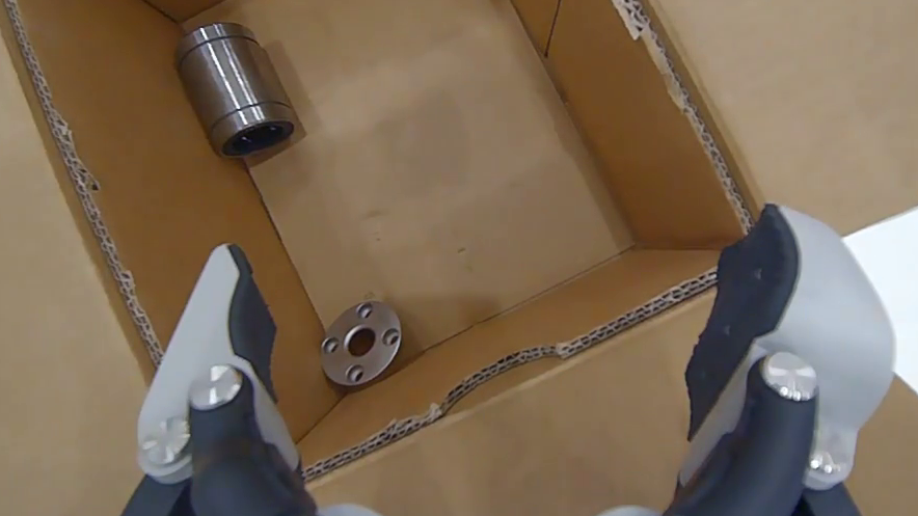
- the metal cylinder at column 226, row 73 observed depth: 0.300 m
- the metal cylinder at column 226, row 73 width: 0.054 m
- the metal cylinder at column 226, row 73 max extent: 0.082 m
